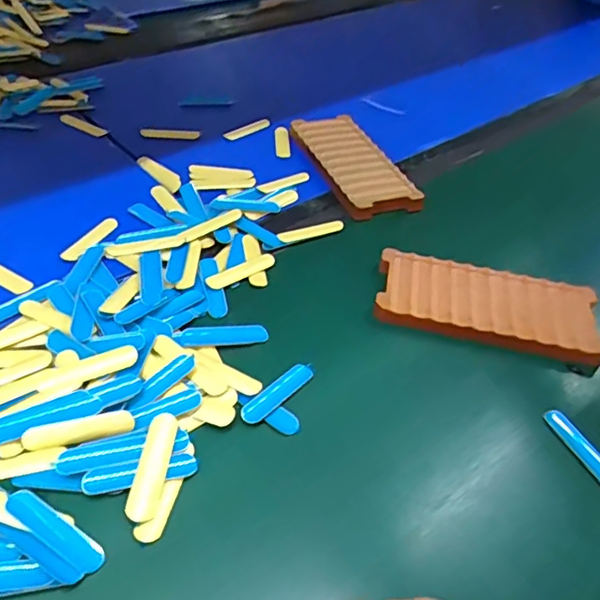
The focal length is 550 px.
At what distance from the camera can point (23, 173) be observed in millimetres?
537

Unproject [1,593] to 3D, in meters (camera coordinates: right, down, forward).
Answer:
(-0.147, 0.144, 0.271)

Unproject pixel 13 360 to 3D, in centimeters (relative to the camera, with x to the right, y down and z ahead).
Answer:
(-19.2, 4.1, 37.1)

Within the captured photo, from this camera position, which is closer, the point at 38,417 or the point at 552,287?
the point at 38,417

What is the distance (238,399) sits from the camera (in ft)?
1.178

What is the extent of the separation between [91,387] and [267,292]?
15.6 centimetres

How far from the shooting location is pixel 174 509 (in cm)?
31.0

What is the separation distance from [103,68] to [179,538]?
0.620 meters

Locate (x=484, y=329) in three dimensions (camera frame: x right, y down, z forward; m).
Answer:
(0.141, 0.023, 0.420)

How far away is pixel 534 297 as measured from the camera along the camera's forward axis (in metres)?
0.448

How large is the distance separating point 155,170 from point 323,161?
171 mm

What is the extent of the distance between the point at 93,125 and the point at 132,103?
2.59 inches

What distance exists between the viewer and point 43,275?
430mm

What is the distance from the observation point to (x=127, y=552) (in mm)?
290

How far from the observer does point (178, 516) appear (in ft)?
1.015

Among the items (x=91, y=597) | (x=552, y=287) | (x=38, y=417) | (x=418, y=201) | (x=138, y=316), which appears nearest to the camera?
(x=91, y=597)

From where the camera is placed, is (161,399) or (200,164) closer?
(161,399)

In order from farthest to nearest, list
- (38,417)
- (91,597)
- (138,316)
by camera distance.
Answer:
(138,316), (38,417), (91,597)

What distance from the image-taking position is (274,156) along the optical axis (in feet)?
1.961

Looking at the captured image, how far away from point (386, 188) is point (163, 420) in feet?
1.055

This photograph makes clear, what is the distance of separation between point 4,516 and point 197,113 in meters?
0.494

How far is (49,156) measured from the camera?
0.563m

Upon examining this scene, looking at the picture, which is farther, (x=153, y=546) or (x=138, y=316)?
(x=138, y=316)
